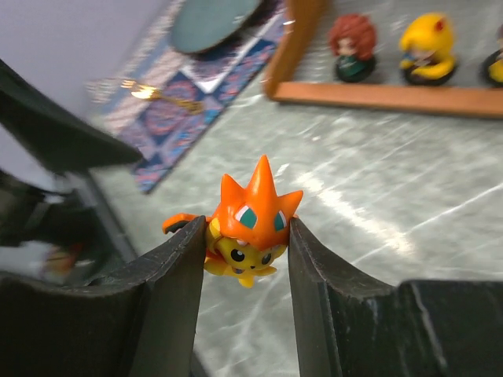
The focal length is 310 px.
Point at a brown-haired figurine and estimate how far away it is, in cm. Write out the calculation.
Location: (351, 35)
Edges: (331, 47), (374, 47)
Apparent size = 374 - 331 = 43 px
Actual size ≈ 4.1 cm
Depth = focal length × actual size / apparent size = 310 × 4.1 / 43 = 29.6 cm
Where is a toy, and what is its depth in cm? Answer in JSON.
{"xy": [427, 42], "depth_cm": 23.8}
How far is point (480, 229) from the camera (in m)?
0.236
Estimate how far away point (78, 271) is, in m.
0.458
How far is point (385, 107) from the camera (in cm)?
29.9
